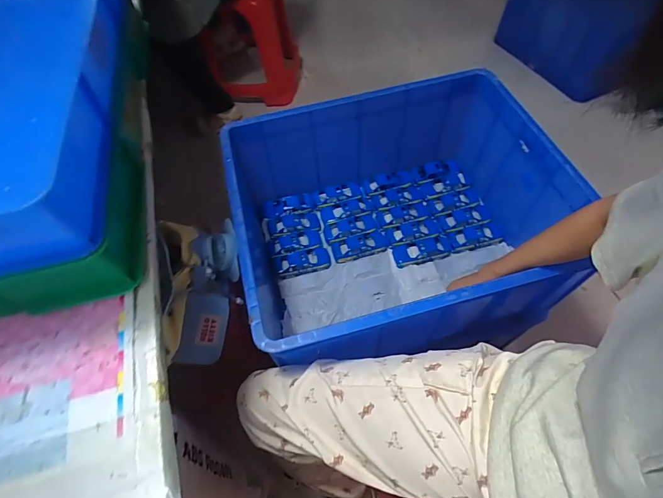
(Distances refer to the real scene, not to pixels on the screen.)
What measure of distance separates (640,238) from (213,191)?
158.7cm

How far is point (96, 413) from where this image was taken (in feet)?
1.025

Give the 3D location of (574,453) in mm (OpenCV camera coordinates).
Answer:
(216, 182, 324)

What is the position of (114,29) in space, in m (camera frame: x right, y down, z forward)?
(-0.274, -0.276, 0.463)

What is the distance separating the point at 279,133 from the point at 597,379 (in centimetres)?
69.7

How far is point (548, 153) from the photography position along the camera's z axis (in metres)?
0.682

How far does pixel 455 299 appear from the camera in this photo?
52.2 centimetres

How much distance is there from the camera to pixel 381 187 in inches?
37.39

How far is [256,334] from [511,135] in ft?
2.189

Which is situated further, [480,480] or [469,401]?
[469,401]

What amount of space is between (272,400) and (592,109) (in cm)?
212.5

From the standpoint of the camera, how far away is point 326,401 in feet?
1.703

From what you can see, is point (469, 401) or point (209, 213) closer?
point (469, 401)

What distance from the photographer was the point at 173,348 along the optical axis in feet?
1.824

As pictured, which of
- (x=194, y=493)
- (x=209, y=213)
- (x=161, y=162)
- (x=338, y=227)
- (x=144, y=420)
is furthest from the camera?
(x=209, y=213)

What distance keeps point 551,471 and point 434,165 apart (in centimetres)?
76.3

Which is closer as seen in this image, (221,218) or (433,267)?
(433,267)

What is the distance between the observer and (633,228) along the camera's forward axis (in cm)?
34.6

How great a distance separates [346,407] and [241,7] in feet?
4.331

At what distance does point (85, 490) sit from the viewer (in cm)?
28.4

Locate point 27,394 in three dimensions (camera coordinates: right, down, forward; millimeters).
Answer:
(-267, 128, 322)

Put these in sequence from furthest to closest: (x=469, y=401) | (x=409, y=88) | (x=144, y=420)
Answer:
(x=409, y=88) → (x=469, y=401) → (x=144, y=420)

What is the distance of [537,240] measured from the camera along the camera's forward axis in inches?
21.32
